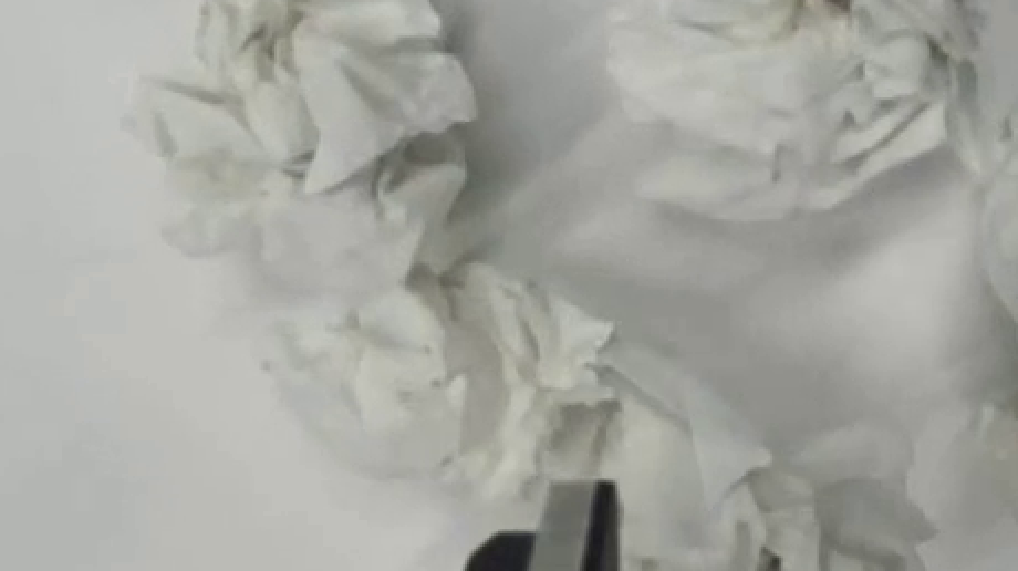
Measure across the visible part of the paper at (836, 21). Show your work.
Physical span ~ 4.6 cm
Endpoints: (618, 21), (981, 21)
Span in pixels = 981 - 618 = 363 px
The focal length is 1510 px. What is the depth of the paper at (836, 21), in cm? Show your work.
Depth = focal length * physical span / span in pixels = 1510 * 4.6 / 363 = 19.1 cm
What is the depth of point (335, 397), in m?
0.212
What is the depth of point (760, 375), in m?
0.246
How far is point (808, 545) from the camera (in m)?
0.231
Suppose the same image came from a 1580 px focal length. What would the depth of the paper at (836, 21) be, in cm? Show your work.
Depth = focal length * physical span / span in pixels = 1580 * 4.6 / 363 = 20.0 cm
